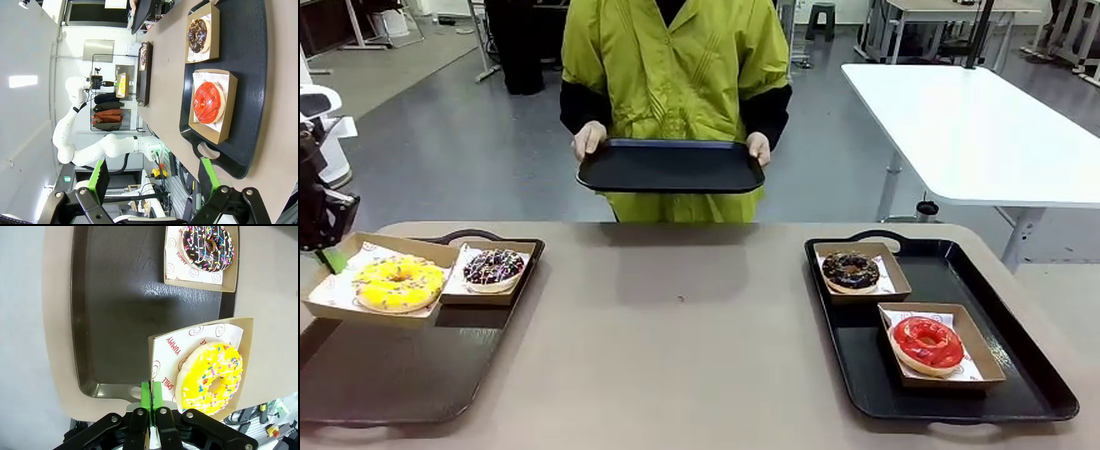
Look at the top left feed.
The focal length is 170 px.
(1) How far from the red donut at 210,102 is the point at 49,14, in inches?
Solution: Approx. 169.3 in.
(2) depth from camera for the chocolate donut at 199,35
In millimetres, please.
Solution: Approx. 374 mm.
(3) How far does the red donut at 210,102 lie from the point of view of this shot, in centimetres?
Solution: Approx. 34.5 cm.
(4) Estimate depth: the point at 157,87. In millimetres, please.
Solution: Approx. 831 mm.
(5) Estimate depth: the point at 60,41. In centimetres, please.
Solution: Approx. 363.6 cm.
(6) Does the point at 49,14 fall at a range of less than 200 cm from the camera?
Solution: Nope.
